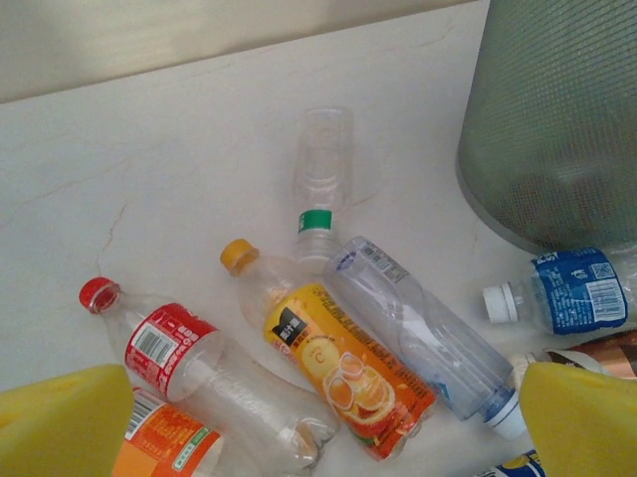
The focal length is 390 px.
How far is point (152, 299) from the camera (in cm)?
32.1
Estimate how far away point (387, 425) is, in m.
0.25
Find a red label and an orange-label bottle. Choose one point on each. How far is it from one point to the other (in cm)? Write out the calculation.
Red label: at (171, 330), depth ≈ 29.0 cm
Orange-label bottle: at (379, 397), depth ≈ 25.4 cm
Offset in the image plane ≈ 15.3 cm
Depth offset = 29.0 - 25.4 = 3.6 cm
Total distance = √(offset in the image plane² + depth offset²) = √(15.3² + 3.6²) = 15.7 cm
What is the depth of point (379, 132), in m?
0.44
